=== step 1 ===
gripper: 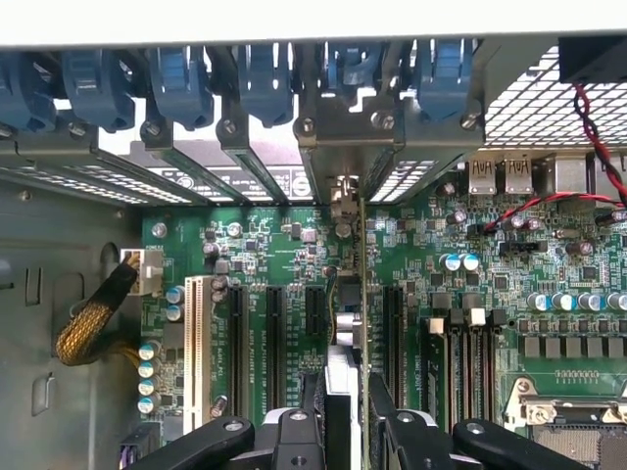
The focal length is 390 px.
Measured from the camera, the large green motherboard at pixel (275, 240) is 21.0 cm away.
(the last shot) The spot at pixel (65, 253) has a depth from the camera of 16.2 cm.
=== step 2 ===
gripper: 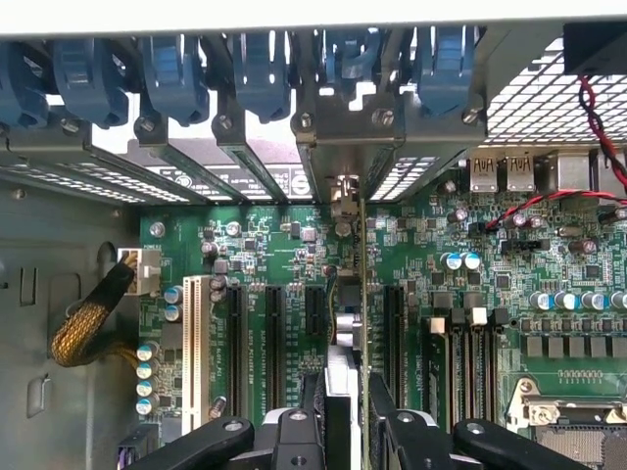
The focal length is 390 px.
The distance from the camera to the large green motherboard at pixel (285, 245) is 20.7 cm.
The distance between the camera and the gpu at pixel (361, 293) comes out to 14.7 cm.
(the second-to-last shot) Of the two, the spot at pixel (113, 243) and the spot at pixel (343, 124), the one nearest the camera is the spot at pixel (343, 124).
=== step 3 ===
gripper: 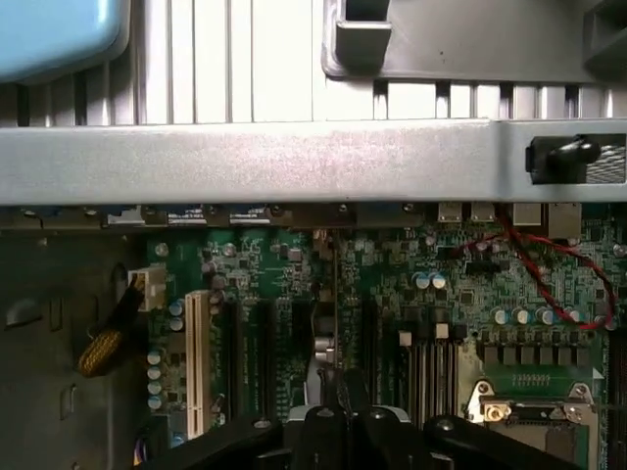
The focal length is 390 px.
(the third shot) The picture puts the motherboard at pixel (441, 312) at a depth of 22.4 cm.
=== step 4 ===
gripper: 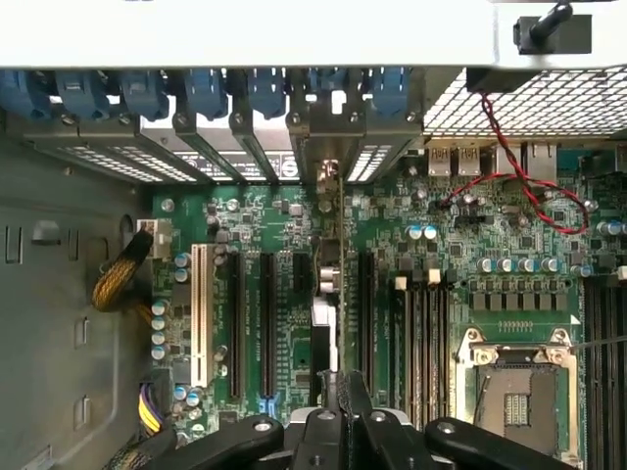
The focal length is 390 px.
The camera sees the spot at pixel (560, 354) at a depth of 23.7 cm.
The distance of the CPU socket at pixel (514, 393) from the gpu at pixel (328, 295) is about 15.1 cm.
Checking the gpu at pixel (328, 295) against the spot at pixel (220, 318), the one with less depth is the gpu at pixel (328, 295).
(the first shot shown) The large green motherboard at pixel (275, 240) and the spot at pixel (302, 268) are 2.1 cm apart.
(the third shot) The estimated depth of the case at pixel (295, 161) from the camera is 7.9 cm.
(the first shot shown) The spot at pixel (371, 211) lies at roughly 20.8 cm from the camera.
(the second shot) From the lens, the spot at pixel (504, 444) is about 9.0 cm away.
